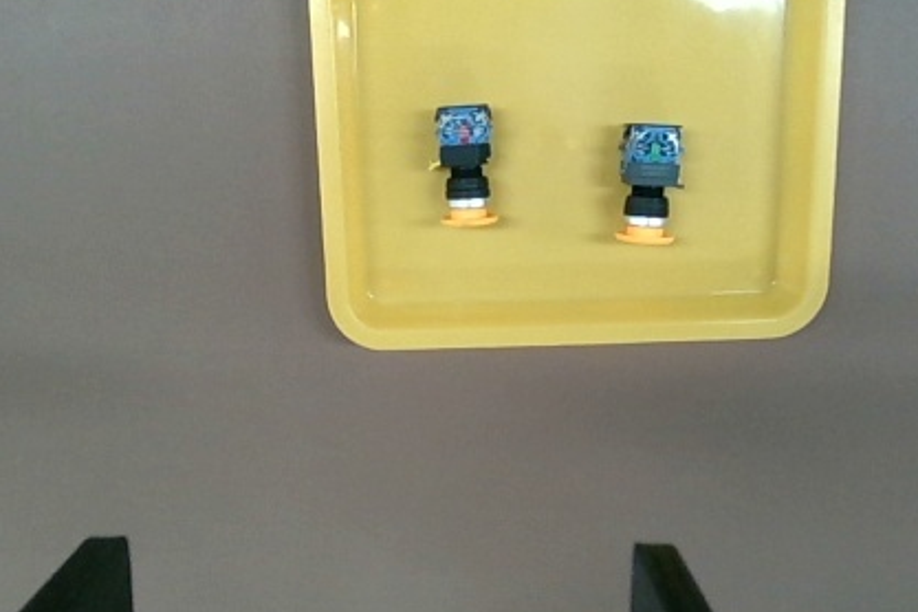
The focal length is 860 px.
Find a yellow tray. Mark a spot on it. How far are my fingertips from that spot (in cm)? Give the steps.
Where the fingertips would meet: pixel (389, 562), depth ≈ 16.4 cm
Yellow tray: pixel (584, 34), depth ≈ 55.7 cm
Ahead = object depth - fingertip depth = 55.7 - 16.4 = 39.3 cm
Right of the fingertips ≈ 10.1 cm
Down from the fingertips ≈ -20.2 cm
Total distance = sqrt(ahead^2 + right^2 + down^2) = sqrt(39.3^2 + 10.1^2 + (-20.2)^2) = 45.3 cm
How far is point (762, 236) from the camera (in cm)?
58.6
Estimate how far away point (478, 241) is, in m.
0.586
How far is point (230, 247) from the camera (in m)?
0.584
